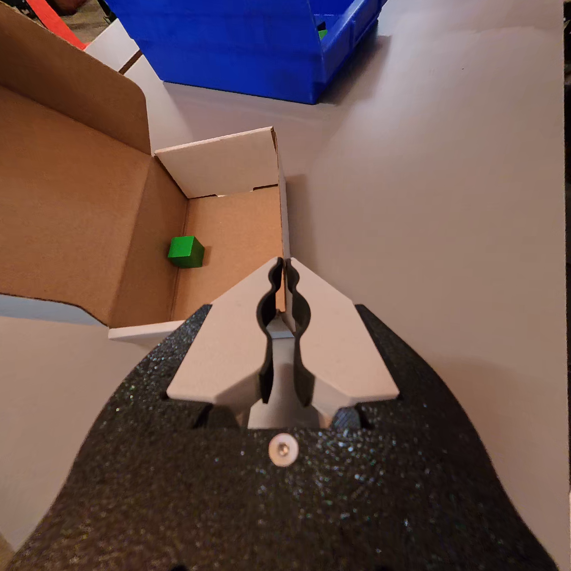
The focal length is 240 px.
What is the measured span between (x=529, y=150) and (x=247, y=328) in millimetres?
275

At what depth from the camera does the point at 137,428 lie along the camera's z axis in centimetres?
5.7

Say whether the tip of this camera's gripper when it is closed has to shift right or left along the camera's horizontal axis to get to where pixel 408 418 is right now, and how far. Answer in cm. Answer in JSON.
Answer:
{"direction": "right", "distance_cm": 3.0}

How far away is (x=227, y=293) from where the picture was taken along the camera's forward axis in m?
0.102

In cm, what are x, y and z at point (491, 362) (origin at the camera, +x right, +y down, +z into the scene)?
(12.5, 4.7, 14.5)

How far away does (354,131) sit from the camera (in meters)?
0.247

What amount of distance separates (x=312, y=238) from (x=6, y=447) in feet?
0.933

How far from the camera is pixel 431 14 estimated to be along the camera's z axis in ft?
0.999

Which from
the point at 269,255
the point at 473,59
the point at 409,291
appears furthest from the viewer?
the point at 473,59

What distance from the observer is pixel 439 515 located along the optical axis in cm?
4.2

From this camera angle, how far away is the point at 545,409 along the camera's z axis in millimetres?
132

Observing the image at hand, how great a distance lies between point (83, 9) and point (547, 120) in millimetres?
5097

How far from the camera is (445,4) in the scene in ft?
1.008

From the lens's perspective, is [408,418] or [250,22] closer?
[408,418]

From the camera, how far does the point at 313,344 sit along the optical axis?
0.080 meters

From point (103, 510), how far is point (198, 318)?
5.5cm

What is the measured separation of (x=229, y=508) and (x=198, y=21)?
39.1 cm

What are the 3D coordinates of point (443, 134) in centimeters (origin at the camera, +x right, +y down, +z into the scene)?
(14.7, -14.1, 22.3)

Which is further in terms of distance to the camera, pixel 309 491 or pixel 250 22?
pixel 250 22

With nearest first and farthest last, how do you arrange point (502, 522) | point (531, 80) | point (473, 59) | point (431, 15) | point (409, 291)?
point (502, 522), point (409, 291), point (531, 80), point (473, 59), point (431, 15)

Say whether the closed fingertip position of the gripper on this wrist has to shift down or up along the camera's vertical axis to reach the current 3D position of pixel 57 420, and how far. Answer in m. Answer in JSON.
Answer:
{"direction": "down", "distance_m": 0.117}

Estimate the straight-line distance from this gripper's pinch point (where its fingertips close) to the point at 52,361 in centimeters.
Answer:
21.9

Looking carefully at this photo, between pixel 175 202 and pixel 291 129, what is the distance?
0.152 m

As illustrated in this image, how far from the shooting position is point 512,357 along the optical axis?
0.473 ft

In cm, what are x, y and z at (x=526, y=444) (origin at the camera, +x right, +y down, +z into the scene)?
(12.8, 8.5, 12.7)

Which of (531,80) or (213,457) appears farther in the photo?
(531,80)

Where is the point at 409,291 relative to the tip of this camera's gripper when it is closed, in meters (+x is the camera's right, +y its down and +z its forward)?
(0.089, 0.019, 0.019)
